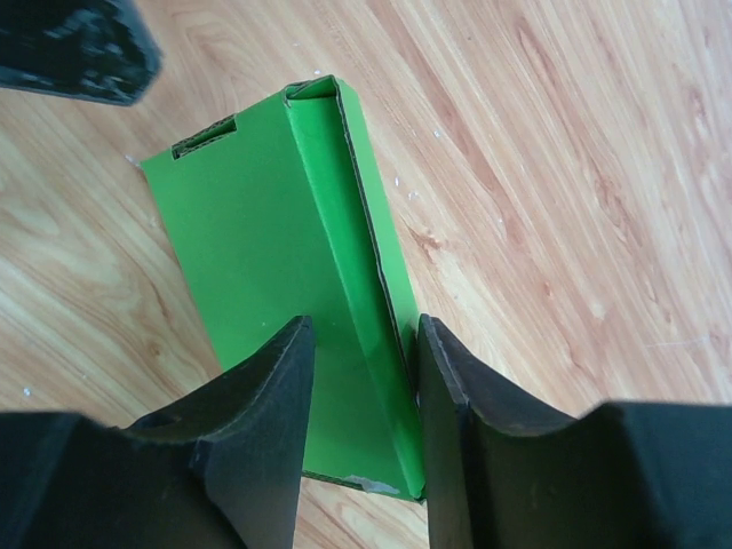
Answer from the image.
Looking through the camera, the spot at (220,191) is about 15 centimeters away.
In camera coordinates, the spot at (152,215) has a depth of 18 centimeters.
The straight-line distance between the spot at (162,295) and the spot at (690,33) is 52 centimeters.
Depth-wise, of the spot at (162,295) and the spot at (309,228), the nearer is the spot at (309,228).
